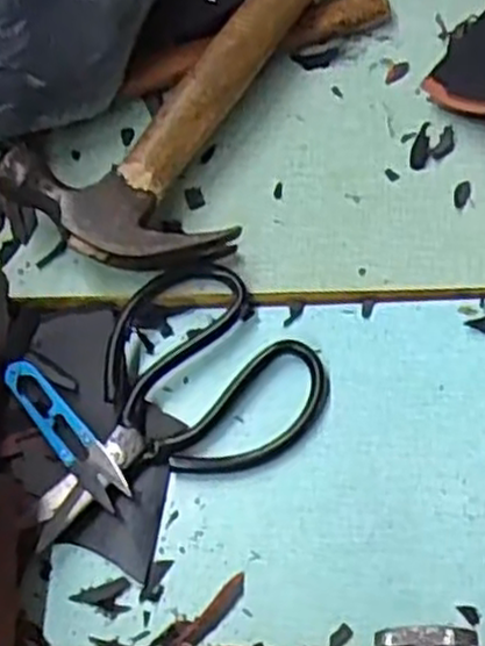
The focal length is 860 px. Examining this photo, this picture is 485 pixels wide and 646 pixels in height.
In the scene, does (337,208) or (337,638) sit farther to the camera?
(337,208)

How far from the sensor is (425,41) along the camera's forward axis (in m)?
0.548

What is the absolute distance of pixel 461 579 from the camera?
0.419 meters

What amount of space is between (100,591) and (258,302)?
0.589 ft

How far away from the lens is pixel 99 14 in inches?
18.95

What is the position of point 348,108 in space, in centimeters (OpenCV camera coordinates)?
(6.5, -13.1, 53.6)

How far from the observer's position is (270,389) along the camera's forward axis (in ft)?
1.548

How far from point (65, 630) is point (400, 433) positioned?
201 mm

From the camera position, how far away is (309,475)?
45.0cm

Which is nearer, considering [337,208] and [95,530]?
[95,530]

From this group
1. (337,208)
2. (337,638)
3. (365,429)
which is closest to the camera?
(337,638)

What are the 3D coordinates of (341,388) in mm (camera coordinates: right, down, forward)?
(54, 36, 468)

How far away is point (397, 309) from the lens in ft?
1.585

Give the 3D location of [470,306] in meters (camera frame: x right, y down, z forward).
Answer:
(0.128, -0.009, 0.479)

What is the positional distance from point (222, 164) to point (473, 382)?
0.198 m

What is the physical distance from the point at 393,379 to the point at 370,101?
180 mm

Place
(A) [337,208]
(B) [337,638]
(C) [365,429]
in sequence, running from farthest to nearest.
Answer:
(A) [337,208] > (C) [365,429] > (B) [337,638]

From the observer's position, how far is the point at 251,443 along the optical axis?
45.8 centimetres

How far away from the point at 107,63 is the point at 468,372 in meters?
0.267

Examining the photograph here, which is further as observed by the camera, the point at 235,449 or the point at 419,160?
the point at 419,160

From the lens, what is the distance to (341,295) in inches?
19.19

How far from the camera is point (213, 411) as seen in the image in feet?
1.522

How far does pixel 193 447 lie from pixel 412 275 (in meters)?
0.156
